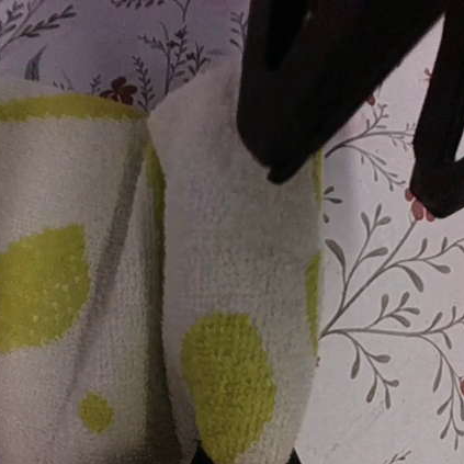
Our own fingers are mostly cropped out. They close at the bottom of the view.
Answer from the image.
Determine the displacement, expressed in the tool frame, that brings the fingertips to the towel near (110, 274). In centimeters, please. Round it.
left 4cm, up 4cm, forward 3cm
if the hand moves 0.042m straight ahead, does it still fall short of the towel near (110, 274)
no
